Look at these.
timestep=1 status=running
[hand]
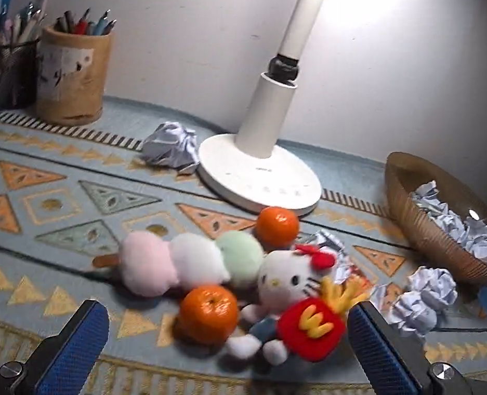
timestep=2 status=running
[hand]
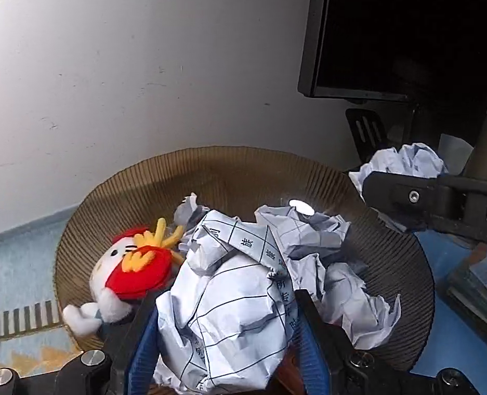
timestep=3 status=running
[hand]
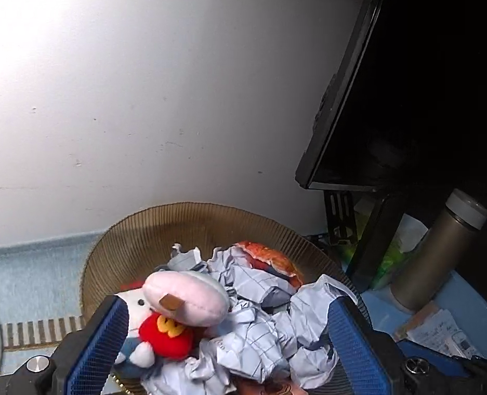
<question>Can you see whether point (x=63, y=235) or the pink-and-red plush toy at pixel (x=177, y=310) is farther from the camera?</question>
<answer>point (x=63, y=235)</answer>
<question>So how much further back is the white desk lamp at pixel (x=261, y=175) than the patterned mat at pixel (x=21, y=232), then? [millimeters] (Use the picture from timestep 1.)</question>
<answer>roughly 158 mm</answer>
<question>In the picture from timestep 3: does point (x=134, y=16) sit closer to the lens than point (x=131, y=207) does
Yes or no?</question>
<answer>yes</answer>
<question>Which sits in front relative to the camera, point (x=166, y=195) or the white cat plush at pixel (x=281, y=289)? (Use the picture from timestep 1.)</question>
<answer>the white cat plush at pixel (x=281, y=289)</answer>
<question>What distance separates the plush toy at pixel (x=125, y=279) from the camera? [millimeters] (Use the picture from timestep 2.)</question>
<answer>roughly 151 mm</answer>
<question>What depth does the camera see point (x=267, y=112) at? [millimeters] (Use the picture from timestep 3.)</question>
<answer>roughly 354 mm</answer>
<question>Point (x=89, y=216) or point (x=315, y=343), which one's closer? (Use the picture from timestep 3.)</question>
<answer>point (x=315, y=343)</answer>
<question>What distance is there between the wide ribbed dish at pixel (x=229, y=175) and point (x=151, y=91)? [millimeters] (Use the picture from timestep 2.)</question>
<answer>roughly 119 mm</answer>
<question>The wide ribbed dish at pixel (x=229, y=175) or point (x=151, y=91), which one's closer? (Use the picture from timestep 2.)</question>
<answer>point (x=151, y=91)</answer>
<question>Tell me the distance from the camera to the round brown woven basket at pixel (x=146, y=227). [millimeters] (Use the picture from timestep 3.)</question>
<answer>roughly 324 mm</answer>
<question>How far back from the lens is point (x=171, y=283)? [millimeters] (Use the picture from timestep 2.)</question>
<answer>roughly 157 mm</answer>
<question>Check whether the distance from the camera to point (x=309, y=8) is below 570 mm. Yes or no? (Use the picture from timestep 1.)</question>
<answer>yes</answer>
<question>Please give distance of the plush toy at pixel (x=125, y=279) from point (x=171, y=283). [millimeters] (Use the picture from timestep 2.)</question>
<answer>roughly 24 mm</answer>
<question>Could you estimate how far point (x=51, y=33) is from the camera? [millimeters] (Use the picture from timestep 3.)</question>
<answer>roughly 193 mm</answer>
